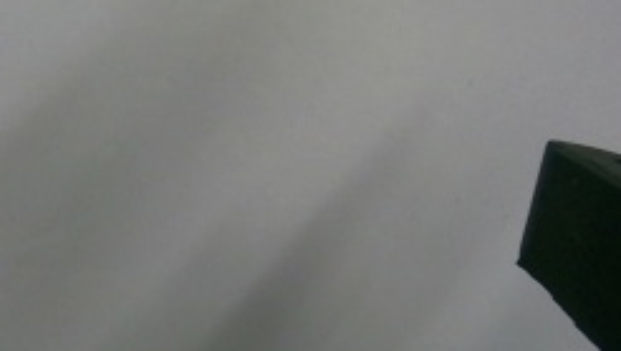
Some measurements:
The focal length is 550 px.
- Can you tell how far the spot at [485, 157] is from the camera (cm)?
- 16.0 cm
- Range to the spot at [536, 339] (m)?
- 0.152 m
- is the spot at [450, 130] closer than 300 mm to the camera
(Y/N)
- Y
